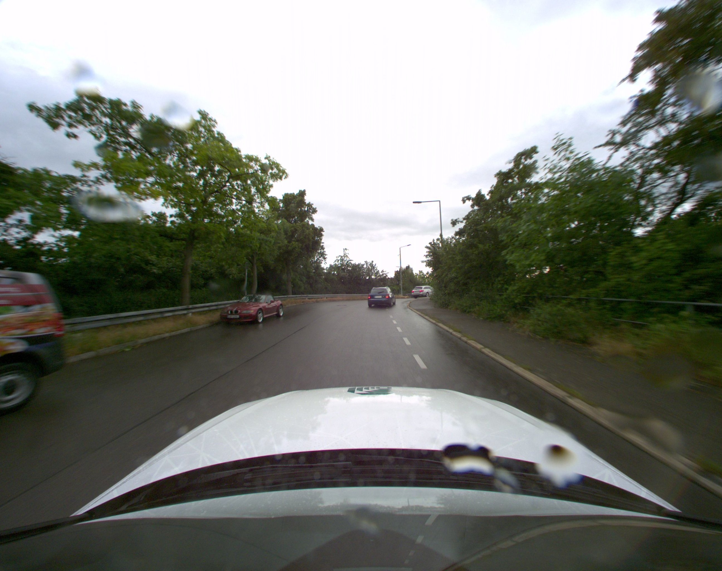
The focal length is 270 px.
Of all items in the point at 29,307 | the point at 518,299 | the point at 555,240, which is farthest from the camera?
the point at 518,299

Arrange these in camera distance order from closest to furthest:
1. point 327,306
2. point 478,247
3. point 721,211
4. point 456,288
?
point 721,211 → point 478,247 → point 456,288 → point 327,306

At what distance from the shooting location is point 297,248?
21683mm

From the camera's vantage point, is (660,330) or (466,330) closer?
(660,330)

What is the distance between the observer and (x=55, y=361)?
13.2 feet

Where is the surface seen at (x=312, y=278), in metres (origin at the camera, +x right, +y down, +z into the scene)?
(-6.64, -0.61, 33.32)

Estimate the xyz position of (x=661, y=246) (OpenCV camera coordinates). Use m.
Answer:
(5.37, -0.68, 4.92)

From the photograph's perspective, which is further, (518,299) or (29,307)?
(518,299)

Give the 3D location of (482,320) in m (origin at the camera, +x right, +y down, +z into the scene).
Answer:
(4.43, 1.38, 10.29)

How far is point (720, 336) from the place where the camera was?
428 cm

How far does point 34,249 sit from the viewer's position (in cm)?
985

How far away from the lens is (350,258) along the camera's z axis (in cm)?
3997

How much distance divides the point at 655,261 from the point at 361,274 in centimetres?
3549

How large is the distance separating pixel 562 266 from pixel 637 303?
246 cm

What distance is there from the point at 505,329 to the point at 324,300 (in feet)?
73.7

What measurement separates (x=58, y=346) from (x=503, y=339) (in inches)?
336

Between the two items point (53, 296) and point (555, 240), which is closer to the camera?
point (53, 296)

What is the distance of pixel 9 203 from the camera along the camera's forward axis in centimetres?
707

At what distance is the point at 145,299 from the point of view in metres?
13.2

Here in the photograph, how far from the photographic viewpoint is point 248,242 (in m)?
14.7

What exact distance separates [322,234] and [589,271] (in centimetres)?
2217

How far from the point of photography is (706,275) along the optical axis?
5291mm

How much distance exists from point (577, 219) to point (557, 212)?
0.49 meters
